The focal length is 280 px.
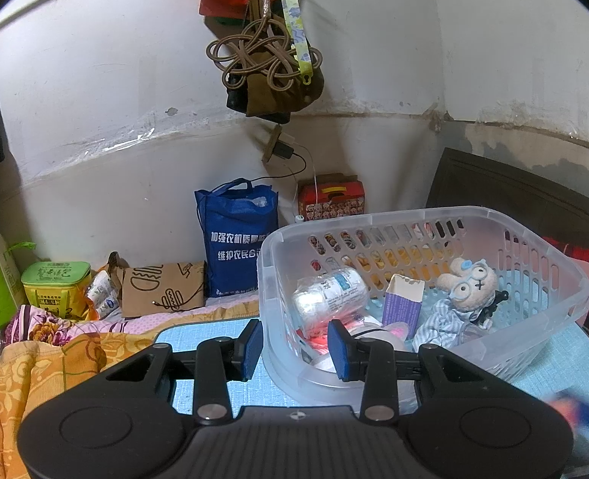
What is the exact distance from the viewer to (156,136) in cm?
80.0

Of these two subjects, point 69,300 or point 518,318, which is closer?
point 518,318

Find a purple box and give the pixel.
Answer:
(403,304)

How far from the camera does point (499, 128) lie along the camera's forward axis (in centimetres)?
88.2

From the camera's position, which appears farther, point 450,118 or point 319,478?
point 450,118

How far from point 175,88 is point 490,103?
1.211 m

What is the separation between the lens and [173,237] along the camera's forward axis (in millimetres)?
937

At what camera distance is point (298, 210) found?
1.078m

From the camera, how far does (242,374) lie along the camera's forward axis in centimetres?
9.0

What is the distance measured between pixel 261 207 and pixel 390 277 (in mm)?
631

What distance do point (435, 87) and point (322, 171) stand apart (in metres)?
0.720

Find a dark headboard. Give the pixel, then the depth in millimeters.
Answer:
(515,192), 825 millimeters

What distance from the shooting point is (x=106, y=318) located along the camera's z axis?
0.793m

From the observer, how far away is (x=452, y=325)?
0.223 m

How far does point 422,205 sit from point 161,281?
3.963 feet

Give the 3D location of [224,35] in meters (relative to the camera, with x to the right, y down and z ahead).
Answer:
(-0.227, -0.675, 0.728)

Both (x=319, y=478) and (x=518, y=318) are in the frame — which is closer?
(x=319, y=478)

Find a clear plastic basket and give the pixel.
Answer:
(561, 283)

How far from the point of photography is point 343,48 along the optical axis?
89.3cm

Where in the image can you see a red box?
[331,197]

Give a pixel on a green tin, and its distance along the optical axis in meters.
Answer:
[56,281], 0.679 meters

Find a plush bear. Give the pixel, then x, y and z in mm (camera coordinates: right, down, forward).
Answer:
(468, 287), at (158, 40, 220)

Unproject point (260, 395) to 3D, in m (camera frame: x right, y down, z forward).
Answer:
(-0.034, 0.149, 0.242)
